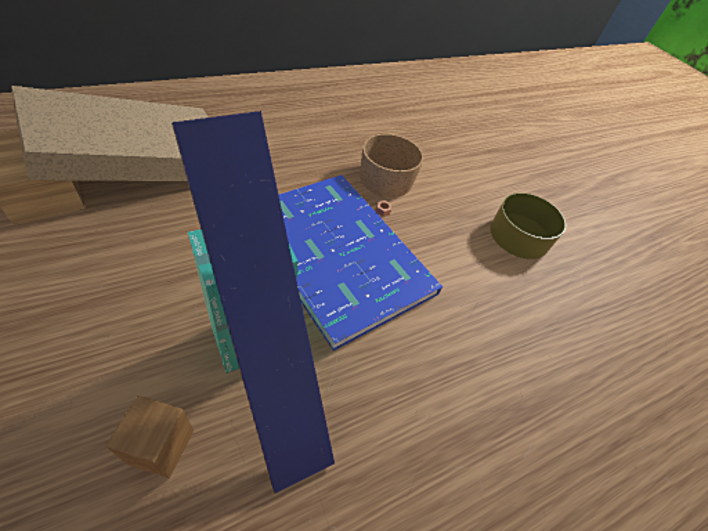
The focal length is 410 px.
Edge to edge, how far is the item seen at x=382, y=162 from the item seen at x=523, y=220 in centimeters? 10.1
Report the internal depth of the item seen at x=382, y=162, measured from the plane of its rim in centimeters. 3.9
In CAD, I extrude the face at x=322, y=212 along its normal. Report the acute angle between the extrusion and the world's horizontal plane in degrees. 90
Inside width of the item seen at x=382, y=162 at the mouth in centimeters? 6.8
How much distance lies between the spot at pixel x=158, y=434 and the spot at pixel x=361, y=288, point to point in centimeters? 20.0
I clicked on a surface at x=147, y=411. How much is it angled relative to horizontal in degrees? 0
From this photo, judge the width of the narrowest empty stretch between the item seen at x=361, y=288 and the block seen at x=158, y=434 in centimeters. 12.2
